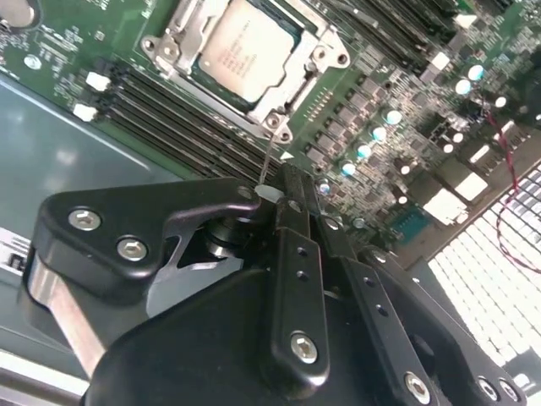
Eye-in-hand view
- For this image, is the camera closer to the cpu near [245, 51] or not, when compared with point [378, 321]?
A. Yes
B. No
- B
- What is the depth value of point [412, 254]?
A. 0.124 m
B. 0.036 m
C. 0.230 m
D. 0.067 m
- C
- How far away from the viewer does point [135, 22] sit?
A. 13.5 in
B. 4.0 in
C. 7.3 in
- C
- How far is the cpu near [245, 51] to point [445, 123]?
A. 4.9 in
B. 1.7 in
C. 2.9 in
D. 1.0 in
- A
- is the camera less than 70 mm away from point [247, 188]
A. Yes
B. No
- B
